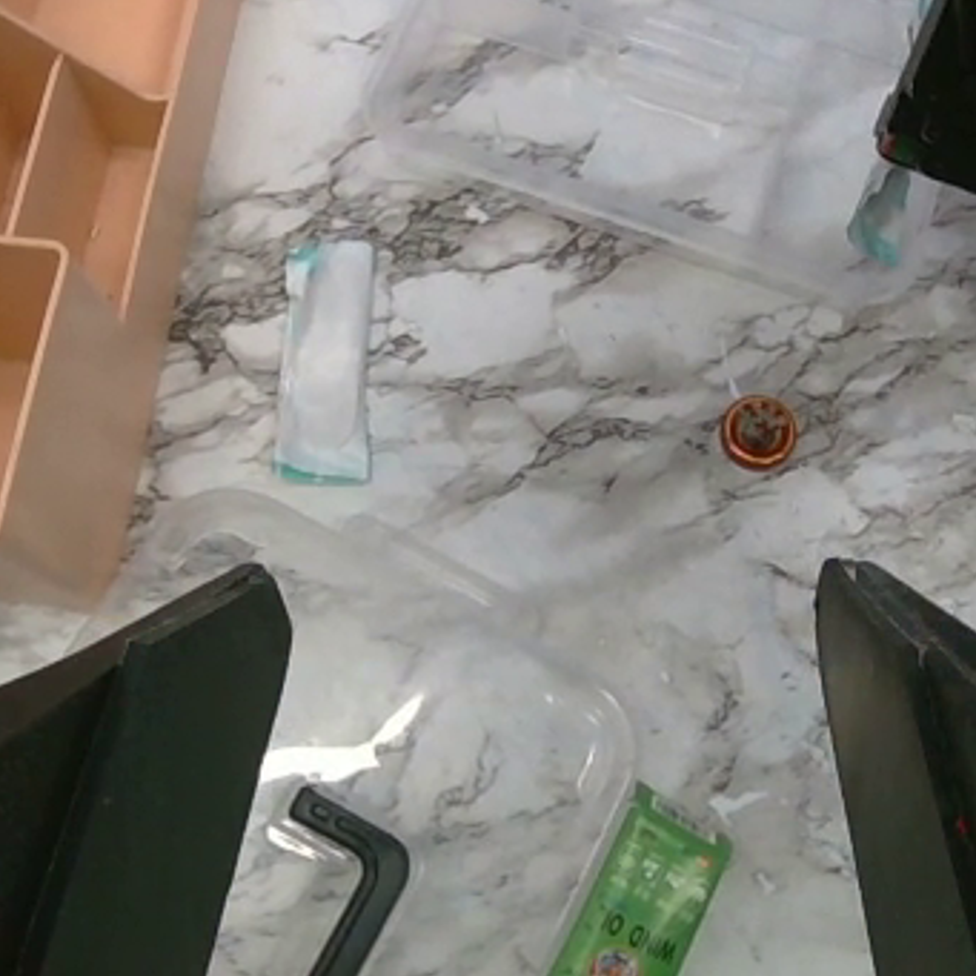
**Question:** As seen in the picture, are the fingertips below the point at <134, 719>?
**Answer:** No.

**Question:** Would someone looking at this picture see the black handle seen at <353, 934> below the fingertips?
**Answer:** Yes.

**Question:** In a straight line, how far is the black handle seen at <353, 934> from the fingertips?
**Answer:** The gap between the jaw tips and the black handle seen at <353, 934> is about 20.7 centimeters.

